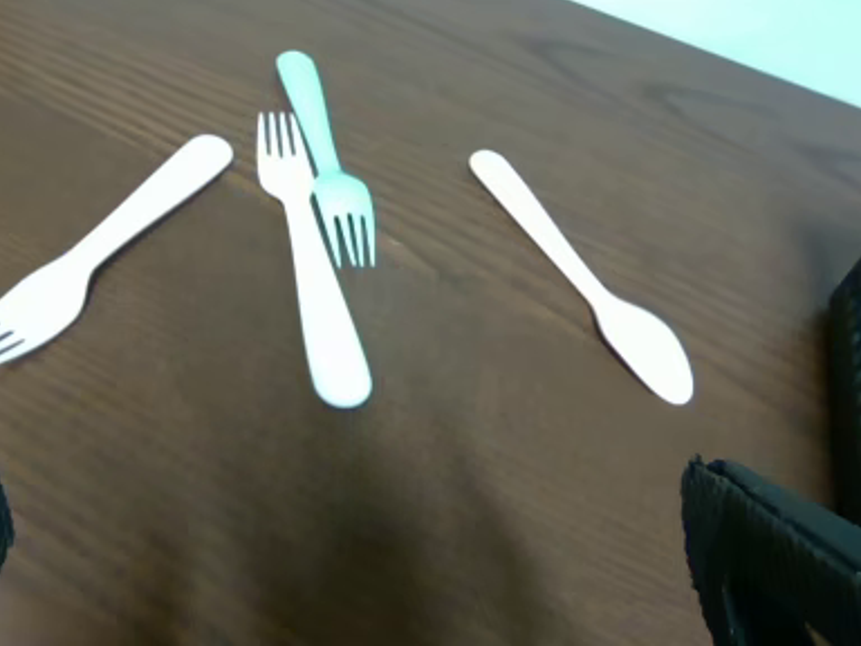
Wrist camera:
Query: A guess about which side of the forks at (315, 265) the lone spoon at (584, 277) is on turned out incorrect. Which side was guessed, left or right?
Result: left
Query: Looking through the back of a transparency of this image, is the forks at (315, 265) on the left or right of the lone spoon at (584, 277)?
Result: right
